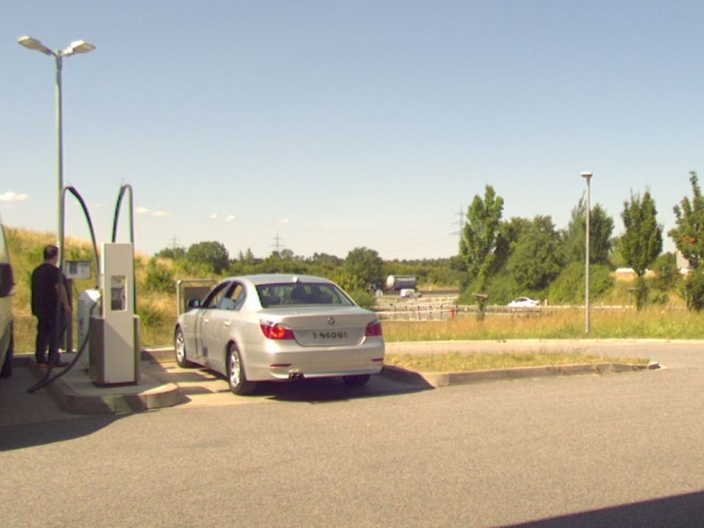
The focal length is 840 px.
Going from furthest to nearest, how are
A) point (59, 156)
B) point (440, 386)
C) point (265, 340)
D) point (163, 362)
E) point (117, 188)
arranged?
point (59, 156)
point (163, 362)
point (117, 188)
point (440, 386)
point (265, 340)

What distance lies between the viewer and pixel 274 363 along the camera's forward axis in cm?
980

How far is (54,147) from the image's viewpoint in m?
14.8

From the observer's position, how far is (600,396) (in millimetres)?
9753

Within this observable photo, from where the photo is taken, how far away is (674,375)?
1176cm

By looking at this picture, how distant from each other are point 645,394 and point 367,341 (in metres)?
3.46

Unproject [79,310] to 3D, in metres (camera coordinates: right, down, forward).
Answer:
(-3.64, 0.61, 11.59)

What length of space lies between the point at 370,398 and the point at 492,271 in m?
23.0

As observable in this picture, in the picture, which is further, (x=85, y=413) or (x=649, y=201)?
(x=649, y=201)

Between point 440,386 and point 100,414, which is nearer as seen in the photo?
point 100,414

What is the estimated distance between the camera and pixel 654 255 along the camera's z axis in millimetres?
35165

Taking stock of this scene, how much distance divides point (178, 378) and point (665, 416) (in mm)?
6449

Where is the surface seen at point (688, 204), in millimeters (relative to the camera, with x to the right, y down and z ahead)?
(12025, -2074, 28979)

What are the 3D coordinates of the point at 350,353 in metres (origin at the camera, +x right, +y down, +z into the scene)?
(0.00, 1.05, 10.07)

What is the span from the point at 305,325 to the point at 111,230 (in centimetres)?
329

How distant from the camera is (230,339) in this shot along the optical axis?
10.8 metres

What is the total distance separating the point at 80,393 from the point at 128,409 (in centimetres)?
54

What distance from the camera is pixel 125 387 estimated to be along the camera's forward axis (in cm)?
977

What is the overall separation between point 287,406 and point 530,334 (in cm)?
1841

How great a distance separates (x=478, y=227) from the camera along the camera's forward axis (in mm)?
32237

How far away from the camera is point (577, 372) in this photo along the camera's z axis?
39.9ft

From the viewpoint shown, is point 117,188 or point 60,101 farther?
point 60,101

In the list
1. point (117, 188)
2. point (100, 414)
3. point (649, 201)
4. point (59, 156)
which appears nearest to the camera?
point (100, 414)
